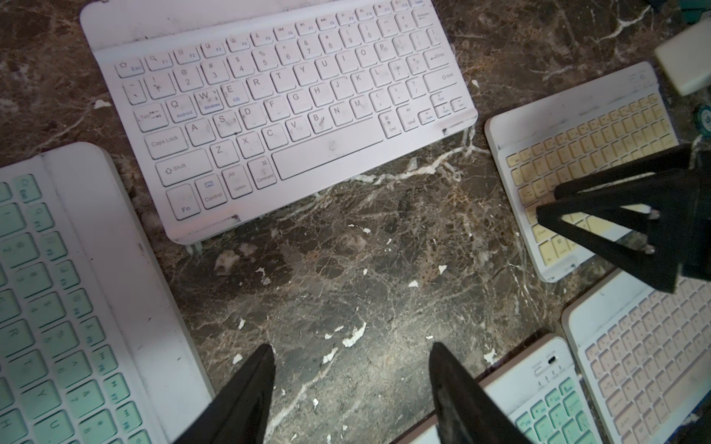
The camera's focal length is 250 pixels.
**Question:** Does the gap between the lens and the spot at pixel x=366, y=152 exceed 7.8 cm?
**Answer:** Yep.

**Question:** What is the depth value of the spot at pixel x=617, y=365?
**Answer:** That's 23.5 cm.

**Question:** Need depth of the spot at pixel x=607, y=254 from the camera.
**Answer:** Maybe 16.2 cm.

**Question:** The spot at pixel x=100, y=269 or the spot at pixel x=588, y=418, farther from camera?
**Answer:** The more distant is the spot at pixel x=588, y=418.

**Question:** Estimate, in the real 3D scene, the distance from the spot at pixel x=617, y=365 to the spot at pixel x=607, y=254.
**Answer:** About 15.6 cm.

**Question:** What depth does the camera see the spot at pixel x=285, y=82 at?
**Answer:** 18.0 cm or so.

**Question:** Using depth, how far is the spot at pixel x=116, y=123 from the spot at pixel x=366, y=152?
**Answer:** It comes to 16.4 cm.

